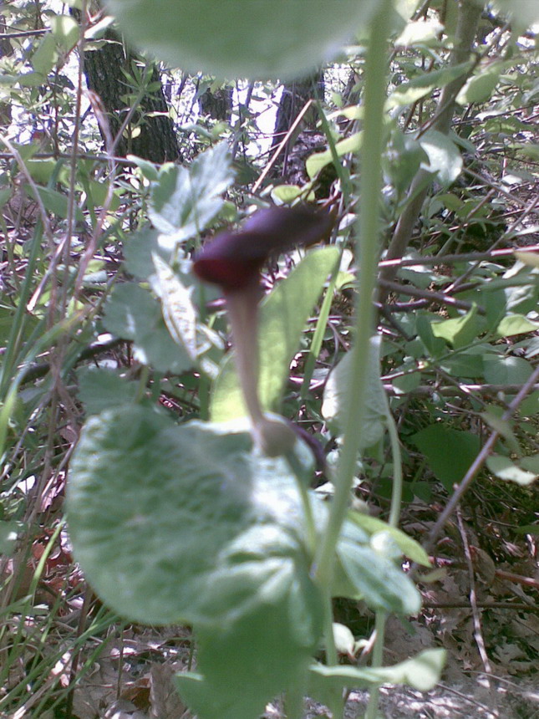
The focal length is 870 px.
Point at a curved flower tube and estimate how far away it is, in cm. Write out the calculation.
Position in the image: (246, 295)
Edge pixels: (256, 444), (260, 210)
Apparent size = sqrt((260 - 256)^2 + (444 - 210)^2) = 234 px
Actual size: about 4.0 cm
Depth = focal length * actual size / apparent size = 870 * 4.0 / 234 = 14.9 cm
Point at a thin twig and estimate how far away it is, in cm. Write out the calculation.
Position in the image: (473, 595)
Edge pixels: (458, 507), (486, 670)
Apparent size = sqrt((486 - 458)^2 + (670 - 507)^2) = 165 px
Actual size: about 6.7 cm
Depth = focal length * actual size / apparent size = 870 * 6.7 / 165 = 35.3 cm
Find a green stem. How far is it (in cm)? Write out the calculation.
Position in the image: (318, 332)
Edge pixels: (302, 399), (342, 250)
Apparent size = sqrt((342 - 302)^2 + (399 - 250)^2) = 154 px
Actual size: about 3.7 cm
Depth = focal length * actual size / apparent size = 870 * 3.7 / 154 = 20.9 cm
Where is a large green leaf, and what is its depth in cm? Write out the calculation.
Position in the image: (180, 518)
Edge pixels: (73, 461), (301, 572)
Apparent size = sqrt((301 - 73)^2 + (572 - 461)^2) = 254 px
Actual size: about 4.3 cm
Depth = focal length * actual size / apparent size = 870 * 4.3 / 254 = 14.7 cm
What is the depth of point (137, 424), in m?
0.157
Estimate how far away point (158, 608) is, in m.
0.136
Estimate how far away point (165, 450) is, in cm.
15.5
